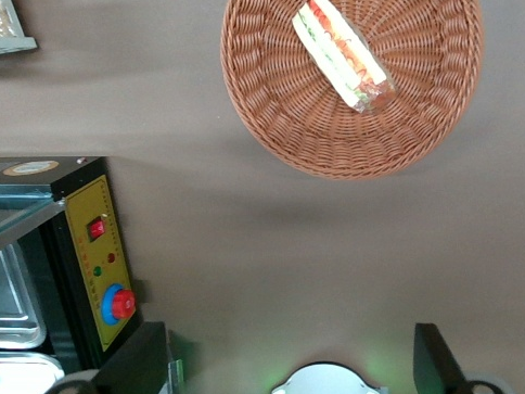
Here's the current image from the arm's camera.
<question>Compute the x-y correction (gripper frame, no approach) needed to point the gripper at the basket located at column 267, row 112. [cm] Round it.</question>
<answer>Left by 6 centimeters; up by 9 centimeters</answer>
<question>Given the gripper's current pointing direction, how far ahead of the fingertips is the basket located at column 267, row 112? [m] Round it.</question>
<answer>0.38 meters</answer>
